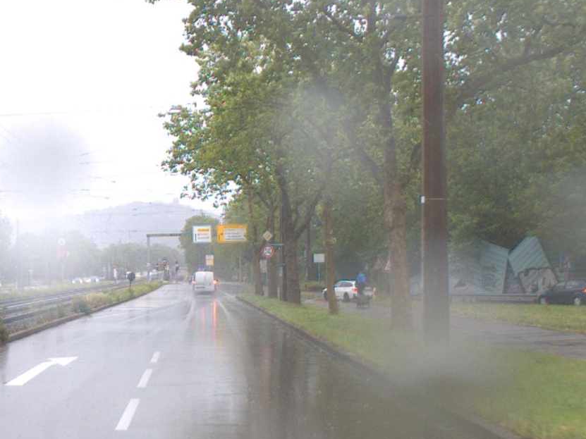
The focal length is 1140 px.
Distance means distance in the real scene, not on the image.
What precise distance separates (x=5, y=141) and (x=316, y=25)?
10373 millimetres

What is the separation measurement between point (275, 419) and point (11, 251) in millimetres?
42305

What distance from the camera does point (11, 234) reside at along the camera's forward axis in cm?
1867

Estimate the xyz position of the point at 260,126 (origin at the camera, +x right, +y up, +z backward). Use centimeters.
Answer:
(-131, 351, -4546)

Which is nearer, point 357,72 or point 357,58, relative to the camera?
point 357,72

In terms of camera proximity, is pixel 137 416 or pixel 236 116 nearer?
pixel 137 416

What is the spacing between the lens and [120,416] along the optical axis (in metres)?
12.2

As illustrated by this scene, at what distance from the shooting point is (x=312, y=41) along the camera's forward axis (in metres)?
27.2

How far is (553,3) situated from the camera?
12.5 metres

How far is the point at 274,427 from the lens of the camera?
195 feet

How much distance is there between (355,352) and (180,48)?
44.7ft

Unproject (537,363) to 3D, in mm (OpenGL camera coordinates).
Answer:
(3645, -2058, -17344)

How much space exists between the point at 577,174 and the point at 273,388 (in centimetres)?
4829

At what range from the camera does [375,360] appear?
61.7ft

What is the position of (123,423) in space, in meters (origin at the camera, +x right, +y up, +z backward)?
(-1.70, -1.96, -11.28)

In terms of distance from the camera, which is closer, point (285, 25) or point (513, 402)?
point (513, 402)

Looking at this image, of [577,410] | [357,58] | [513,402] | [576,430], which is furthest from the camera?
[357,58]

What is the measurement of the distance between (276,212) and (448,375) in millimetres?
48400

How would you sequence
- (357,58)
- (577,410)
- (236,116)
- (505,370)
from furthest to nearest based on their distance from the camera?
(236,116) → (357,58) → (505,370) → (577,410)

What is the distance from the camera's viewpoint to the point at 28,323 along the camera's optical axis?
30169 mm

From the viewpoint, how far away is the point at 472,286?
7791 cm

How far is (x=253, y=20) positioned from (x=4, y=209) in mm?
12128

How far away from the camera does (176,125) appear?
208ft
